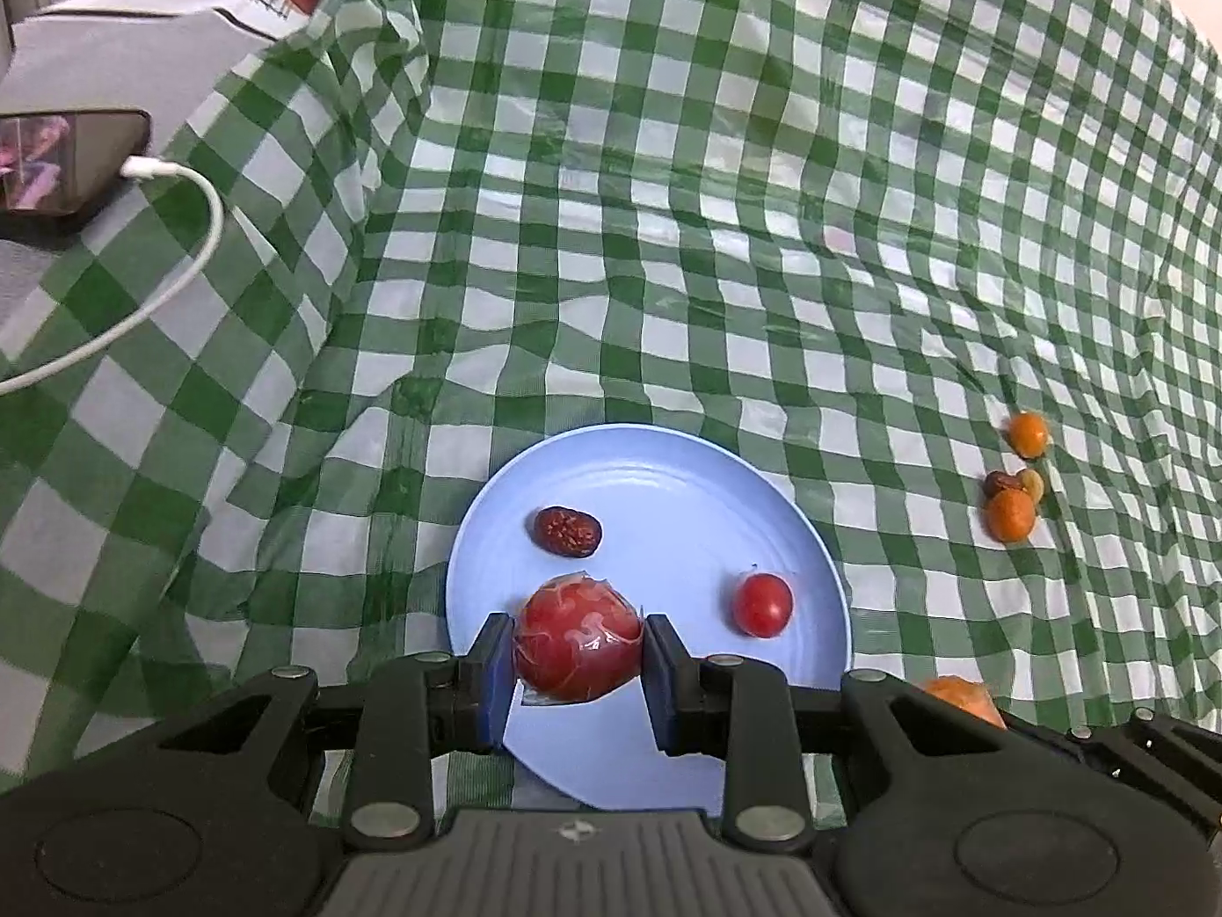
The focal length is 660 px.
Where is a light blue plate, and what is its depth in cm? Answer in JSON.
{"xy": [691, 516], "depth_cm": 34.0}
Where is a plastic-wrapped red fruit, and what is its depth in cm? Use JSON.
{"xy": [579, 636], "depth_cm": 13.4}
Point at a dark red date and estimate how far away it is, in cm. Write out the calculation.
Pixel: (569, 533)
Opposite edges: (533, 525), (600, 539)
Apparent span = √((600 - 533)² + (539 - 525)²) = 68 px
Real span ≈ 3.2 cm
Depth = focal length × real span / apparent span = 660 × 3.2 / 68 = 31.1 cm
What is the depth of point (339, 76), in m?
0.333
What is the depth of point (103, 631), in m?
0.155
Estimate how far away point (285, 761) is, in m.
0.070
